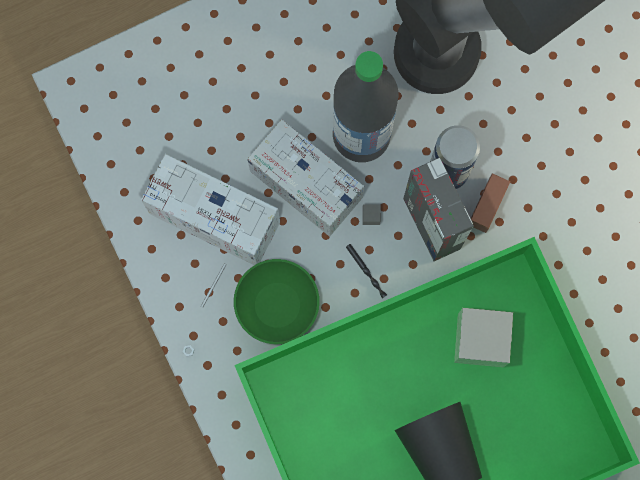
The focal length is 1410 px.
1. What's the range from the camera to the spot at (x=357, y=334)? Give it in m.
1.78
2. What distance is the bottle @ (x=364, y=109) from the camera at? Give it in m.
1.62
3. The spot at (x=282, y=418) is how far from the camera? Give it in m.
1.76
